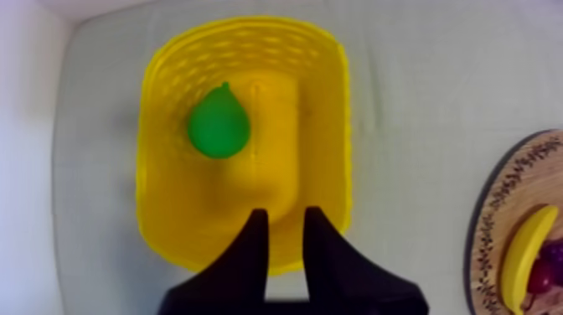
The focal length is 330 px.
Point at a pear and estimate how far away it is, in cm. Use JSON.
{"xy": [219, 122], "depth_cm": 31.9}
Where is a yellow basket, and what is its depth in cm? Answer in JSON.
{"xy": [159, 209], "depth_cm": 30.1}
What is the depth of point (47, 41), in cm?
40.1
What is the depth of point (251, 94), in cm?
37.7
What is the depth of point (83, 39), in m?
0.42
